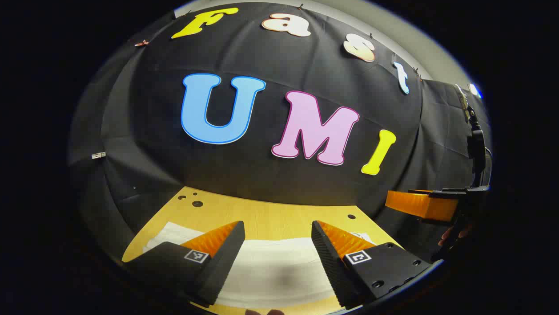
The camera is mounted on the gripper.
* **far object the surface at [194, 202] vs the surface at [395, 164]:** The surface at [395, 164].
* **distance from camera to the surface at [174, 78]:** 38.5 cm.
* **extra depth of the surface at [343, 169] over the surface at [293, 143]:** 8.6 cm.
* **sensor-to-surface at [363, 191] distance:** 74.3 cm.
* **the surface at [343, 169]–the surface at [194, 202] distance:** 76.4 cm.
